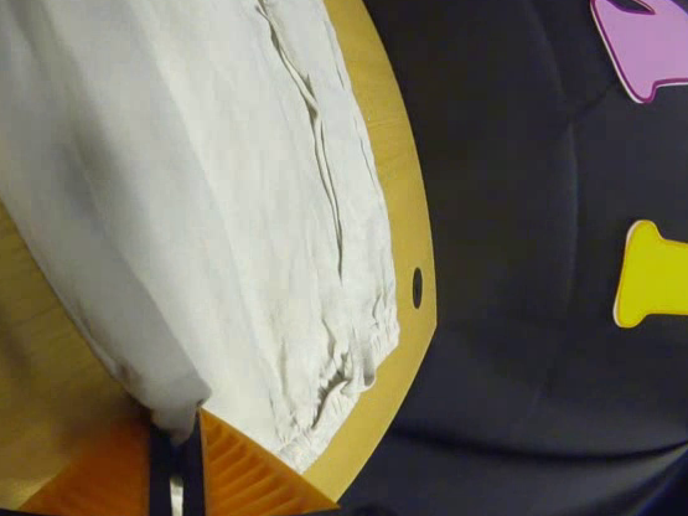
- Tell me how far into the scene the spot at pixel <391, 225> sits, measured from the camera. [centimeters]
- Roughly 40.7 centimeters
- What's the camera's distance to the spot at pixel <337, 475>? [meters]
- Roughly 0.312 meters
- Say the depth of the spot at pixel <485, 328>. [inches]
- Roughly 25.4 inches
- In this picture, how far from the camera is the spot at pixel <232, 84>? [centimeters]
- Roughly 16.3 centimeters
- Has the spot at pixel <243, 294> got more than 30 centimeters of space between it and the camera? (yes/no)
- No
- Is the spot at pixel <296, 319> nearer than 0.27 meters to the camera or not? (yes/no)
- Yes
